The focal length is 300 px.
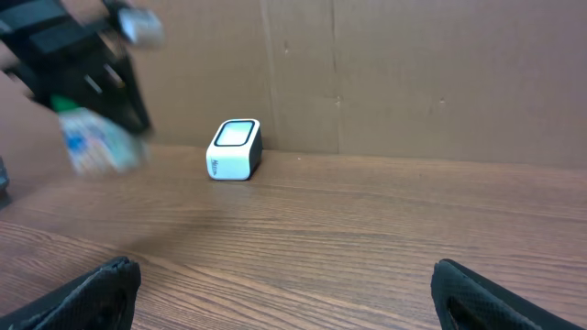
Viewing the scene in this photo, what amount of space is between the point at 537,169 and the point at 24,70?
0.699 m

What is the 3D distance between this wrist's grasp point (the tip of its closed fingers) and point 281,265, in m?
0.280

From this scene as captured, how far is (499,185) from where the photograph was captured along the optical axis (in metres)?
0.470

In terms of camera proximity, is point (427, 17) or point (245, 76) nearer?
point (427, 17)

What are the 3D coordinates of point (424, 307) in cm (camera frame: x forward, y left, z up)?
(28.7, -13.0, -14.0)

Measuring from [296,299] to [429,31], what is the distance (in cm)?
46.5

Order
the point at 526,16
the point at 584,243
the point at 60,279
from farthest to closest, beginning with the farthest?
1. the point at 526,16
2. the point at 60,279
3. the point at 584,243

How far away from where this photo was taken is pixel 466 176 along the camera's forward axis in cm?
50.4

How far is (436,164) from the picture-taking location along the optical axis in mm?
558

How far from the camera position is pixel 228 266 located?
368mm

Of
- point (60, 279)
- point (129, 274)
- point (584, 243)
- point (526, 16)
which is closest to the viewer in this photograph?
point (129, 274)

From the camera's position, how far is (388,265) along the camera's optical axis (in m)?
0.343

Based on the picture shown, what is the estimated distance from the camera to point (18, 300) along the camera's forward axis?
35.0 cm

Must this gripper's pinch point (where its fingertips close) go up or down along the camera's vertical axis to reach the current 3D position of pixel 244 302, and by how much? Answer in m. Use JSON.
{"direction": "down", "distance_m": 0.113}

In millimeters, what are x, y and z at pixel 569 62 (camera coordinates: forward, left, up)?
(443, -417, 151)

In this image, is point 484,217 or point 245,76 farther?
point 245,76

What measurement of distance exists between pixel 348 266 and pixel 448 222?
0.161 m

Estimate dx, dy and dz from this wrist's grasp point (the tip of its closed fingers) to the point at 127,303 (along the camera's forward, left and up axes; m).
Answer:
(-0.005, 0.049, -0.008)

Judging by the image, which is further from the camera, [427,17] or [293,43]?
[293,43]

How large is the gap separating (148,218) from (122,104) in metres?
0.275

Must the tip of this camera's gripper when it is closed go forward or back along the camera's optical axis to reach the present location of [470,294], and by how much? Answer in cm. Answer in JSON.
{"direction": "back", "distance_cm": 1.9}

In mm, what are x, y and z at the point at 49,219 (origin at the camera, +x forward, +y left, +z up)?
(514, 423, -98)

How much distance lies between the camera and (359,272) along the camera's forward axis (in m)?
0.337

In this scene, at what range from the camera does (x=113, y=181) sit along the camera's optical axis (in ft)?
2.080

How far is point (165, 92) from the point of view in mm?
780

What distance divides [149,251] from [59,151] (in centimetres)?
70.1

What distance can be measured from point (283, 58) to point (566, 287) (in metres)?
0.547
